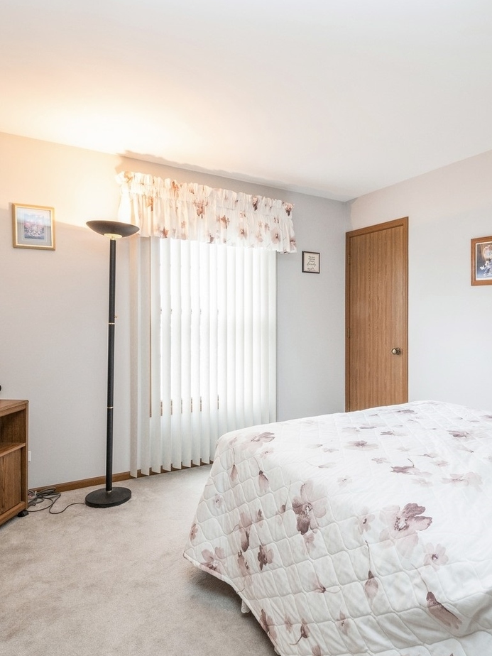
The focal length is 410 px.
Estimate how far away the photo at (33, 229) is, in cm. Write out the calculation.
Edges: (33, 205), (33, 248)
Physical size ~ 29.1 cm
Size in pixels = 248 - 205 = 43 px
Depth = focal length * physical size / size in pixels = 410 * 29.1 / 43 = 277.5 cm
